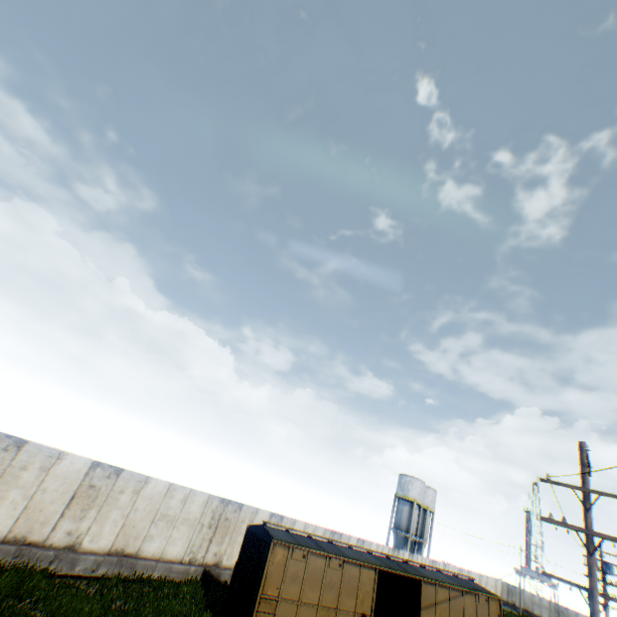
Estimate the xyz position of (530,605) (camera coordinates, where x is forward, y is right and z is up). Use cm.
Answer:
(5489, 3861, -5194)

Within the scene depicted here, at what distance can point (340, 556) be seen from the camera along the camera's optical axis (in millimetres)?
13147

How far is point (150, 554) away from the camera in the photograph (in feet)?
46.0

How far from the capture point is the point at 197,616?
39.4 feet

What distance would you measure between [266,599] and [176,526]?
5.79 m

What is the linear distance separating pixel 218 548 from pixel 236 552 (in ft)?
4.61

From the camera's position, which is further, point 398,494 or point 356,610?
point 398,494

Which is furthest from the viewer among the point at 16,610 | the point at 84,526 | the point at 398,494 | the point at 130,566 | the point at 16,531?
the point at 398,494

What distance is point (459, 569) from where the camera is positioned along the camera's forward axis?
4282 centimetres

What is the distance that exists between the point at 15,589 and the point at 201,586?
25.6 ft

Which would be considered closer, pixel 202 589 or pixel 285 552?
pixel 285 552

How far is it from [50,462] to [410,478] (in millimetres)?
50438

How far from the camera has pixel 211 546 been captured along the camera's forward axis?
16181mm

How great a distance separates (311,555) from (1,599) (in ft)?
31.8

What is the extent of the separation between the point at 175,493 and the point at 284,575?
6300mm

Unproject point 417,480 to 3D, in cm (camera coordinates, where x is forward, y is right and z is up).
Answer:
(4945, 1714, -2709)

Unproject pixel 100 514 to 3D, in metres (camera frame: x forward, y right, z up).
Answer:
(12.76, -8.27, -8.27)

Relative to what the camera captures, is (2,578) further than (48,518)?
No

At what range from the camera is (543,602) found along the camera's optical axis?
178 ft

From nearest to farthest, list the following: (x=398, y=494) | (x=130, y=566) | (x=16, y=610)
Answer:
(x=16, y=610) → (x=130, y=566) → (x=398, y=494)

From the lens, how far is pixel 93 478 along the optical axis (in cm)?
1268

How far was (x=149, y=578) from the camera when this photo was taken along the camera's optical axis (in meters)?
13.6

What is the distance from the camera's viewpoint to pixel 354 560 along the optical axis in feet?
43.8
